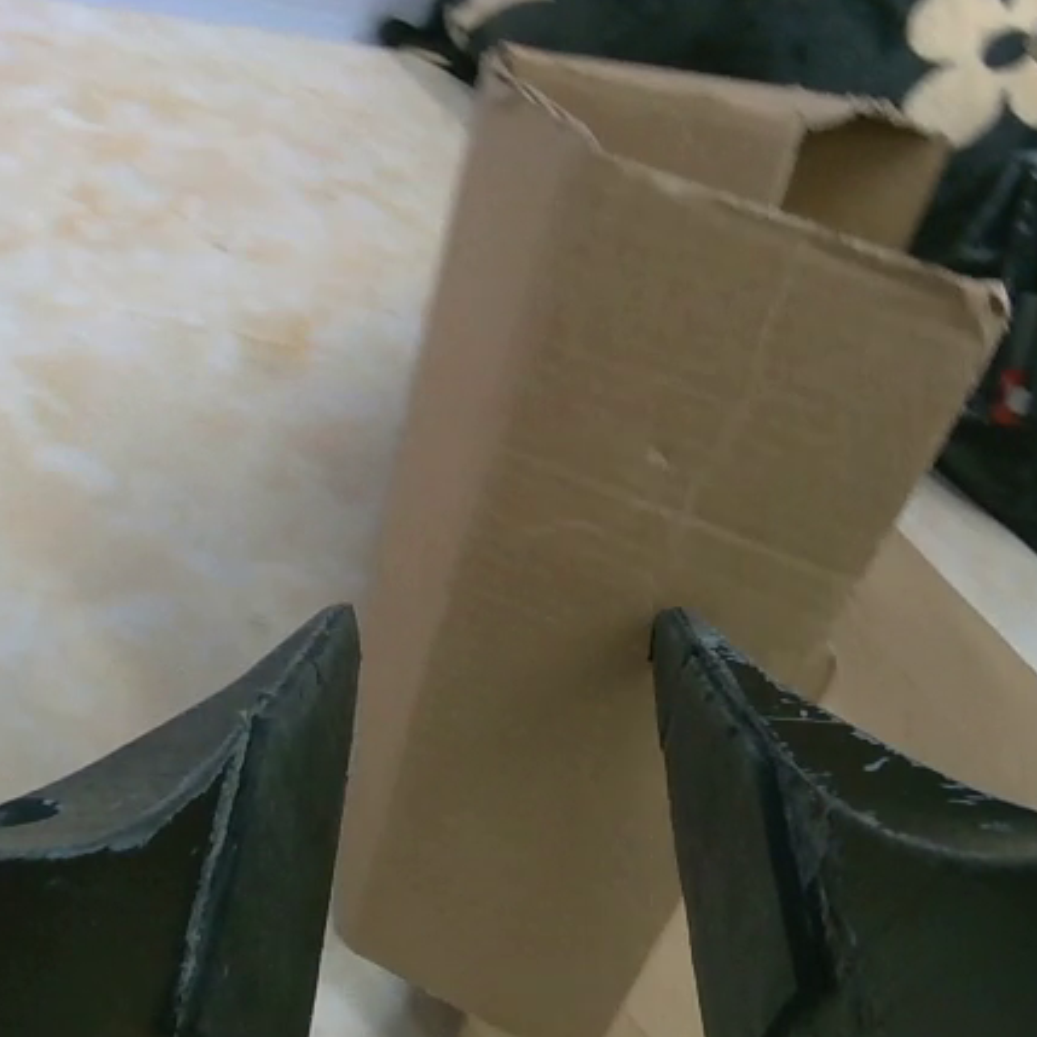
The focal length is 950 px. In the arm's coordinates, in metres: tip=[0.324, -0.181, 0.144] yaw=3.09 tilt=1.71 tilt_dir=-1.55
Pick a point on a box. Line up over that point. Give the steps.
Box: pixel (687, 390)
Going straight down, the gripper lands at: (481, 681)
Error right in the picture ≈ 0.005 m
Error up in the picture ≈ 0.011 m
Picture right, in the arm's axes = (cos(yaw), sin(yaw)) = (cos(3.09), sin(3.09)) = (-0.999, 0.052)
Picture up, in the arm's axes = (-sin(yaw), cos(yaw)) = (-0.052, -0.999)
Move = error right × picture right + error up × picture up = 0.005 × (-0.999, 0.052) + 0.011 × (-0.052, -0.999) = (-0.006, -0.011) m
New position = tip + move = (0.324, -0.181) + (-0.006, -0.011) = (0.318, -0.192) m
Length of the move = √((-0.006)² + (-0.011)²) = 0.013 m
Already lined up (within 0.02 m)? 0.013 < 0.02, so yes
